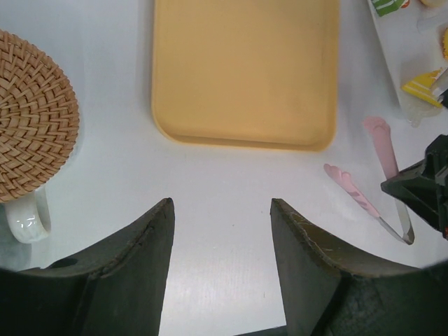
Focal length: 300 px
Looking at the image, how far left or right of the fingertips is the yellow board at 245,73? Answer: right 2.4 centimeters
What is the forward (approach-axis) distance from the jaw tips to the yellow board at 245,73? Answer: 20.8 centimeters
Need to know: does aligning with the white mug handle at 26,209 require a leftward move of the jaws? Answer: yes
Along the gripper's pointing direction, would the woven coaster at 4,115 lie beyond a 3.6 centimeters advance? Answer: yes
